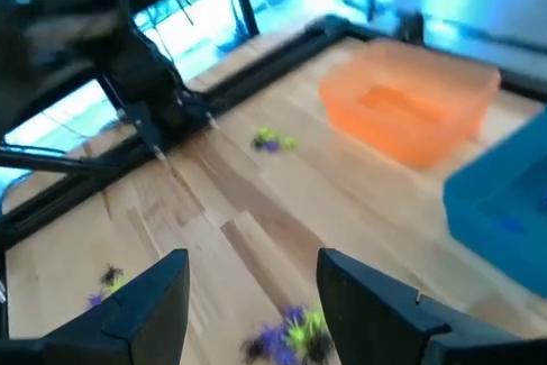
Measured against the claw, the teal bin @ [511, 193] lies right.
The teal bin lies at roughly 38.2cm from the camera.
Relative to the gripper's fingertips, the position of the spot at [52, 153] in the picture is higher.
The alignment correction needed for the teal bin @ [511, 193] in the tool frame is 29.2cm to the right and 7.2cm down.
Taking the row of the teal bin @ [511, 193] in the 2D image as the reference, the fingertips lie below it.
